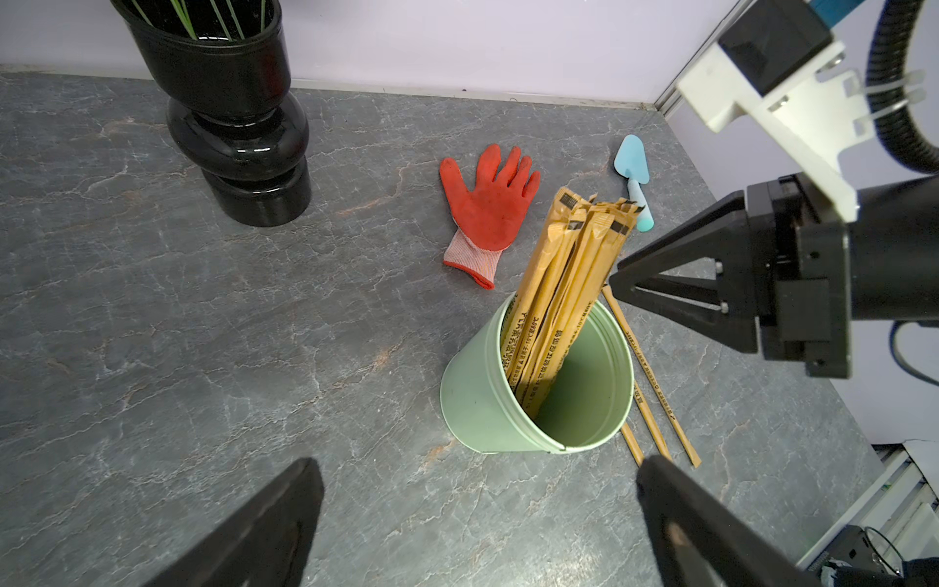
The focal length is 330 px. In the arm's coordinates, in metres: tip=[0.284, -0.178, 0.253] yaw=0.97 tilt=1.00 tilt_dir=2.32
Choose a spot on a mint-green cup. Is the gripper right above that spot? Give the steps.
Mint-green cup: pixel (594, 361)
Spot straight below the gripper: (388, 479)
Error right in the picture ≈ 0.121 m
Error up in the picture ≈ 0.068 m
Picture right, in the arm's axes = (cos(yaw), sin(yaw)) = (cos(0.97), sin(0.97)) = (0.565, 0.825)
Picture up, in the arm's axes = (-sin(yaw), cos(yaw)) = (-0.825, 0.565)
Move = error right · picture right + error up · picture up = 0.121 · (0.565, 0.825) + 0.068 · (-0.825, 0.565) = (0.012, 0.138) m
New position = tip + move = (0.284, -0.178) + (0.012, 0.138) = (0.296, -0.040) m
Length of the move = √(0.012² + 0.138²) = 0.139 m
Lined up (within 0.02 m)? 0.139 ≥ 0.02, so no
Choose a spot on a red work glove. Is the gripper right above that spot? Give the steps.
Red work glove: pixel (487, 211)
Spot straight below the gripper: (388, 479)
Error right in the picture ≈ 0.093 m
Error up in the picture ≈ 0.294 m
Picture right, in the arm's axes = (cos(yaw), sin(yaw)) = (cos(0.97), sin(0.97)) = (0.565, 0.825)
Picture up, in the arm's axes = (-sin(yaw), cos(yaw)) = (-0.825, 0.565)
Move = error right · picture right + error up · picture up = 0.093 · (0.565, 0.825) + 0.294 · (-0.825, 0.565) = (-0.190, 0.243) m
New position = tip + move = (0.284, -0.178) + (-0.190, 0.243) = (0.094, 0.065) m
Length of the move = √((-0.190)² + 0.243²) = 0.308 m
Lined up (within 0.02 m)? 0.308 ≥ 0.02, so no
